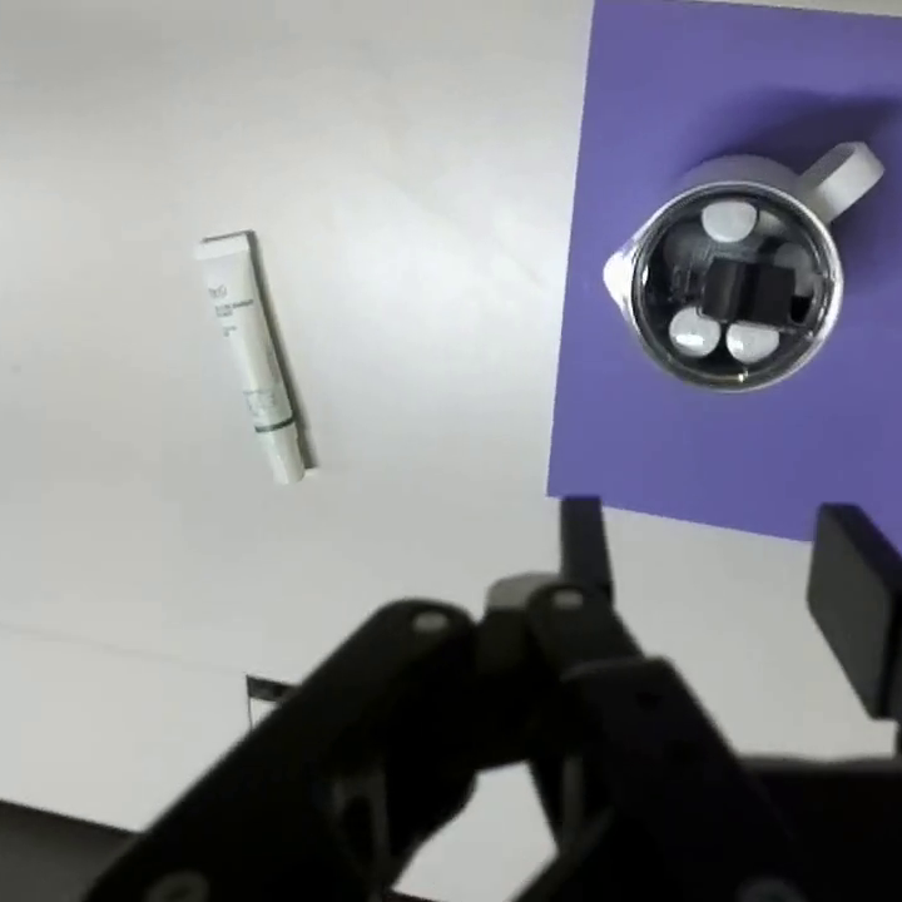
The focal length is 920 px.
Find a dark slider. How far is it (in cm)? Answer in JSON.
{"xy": [748, 292], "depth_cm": 36.8}
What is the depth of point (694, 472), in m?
0.507
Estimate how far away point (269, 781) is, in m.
0.090
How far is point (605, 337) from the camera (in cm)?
48.6
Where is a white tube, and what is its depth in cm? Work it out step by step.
Pixel: (248, 343)
Endpoints: (220, 238), (283, 483)
Size in pixels = √((283 - 220)² + (483 - 238)²) = 253 px
Real size ≈ 14.3 cm
Depth = focal length × real size / size in pixels = 920 × 14.3 / 253 = 52.0 cm
